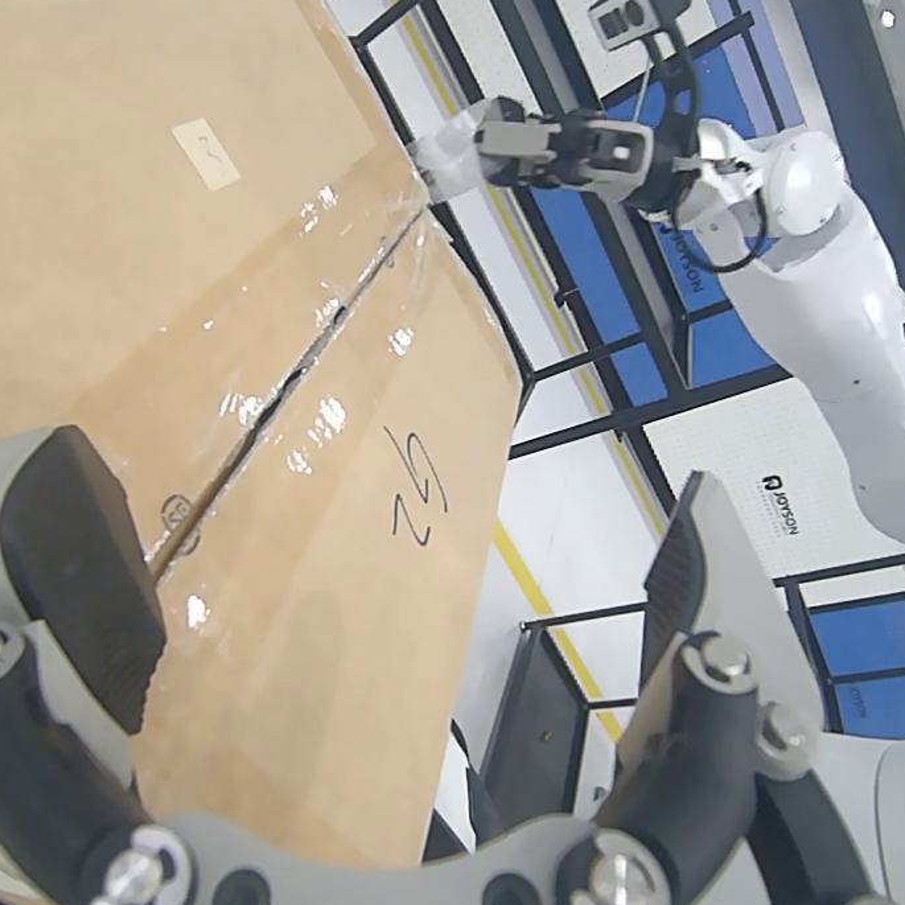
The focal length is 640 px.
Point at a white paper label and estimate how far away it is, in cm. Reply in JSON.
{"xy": [197, 138], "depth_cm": 18.6}
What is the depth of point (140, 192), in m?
0.162
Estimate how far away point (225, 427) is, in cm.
16.7
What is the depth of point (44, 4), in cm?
15.0
